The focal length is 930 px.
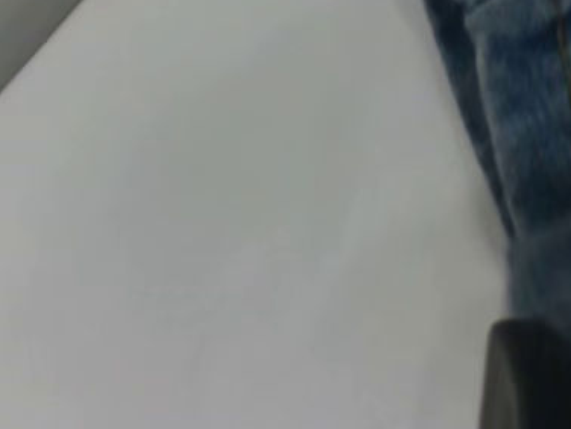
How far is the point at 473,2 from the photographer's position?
171 mm

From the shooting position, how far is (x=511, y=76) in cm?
16.6

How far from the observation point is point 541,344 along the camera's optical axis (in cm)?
11.7

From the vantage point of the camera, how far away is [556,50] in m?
0.16

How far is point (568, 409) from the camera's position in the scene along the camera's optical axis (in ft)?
0.34

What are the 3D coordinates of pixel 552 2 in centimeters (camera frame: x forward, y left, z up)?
(16.4, -4.7, 3.7)

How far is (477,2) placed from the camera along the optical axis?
17.0 cm

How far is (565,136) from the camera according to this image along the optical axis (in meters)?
0.16

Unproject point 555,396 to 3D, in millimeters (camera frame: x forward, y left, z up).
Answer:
(106, -30, -20)

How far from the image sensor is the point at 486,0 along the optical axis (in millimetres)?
169

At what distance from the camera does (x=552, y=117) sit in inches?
6.34
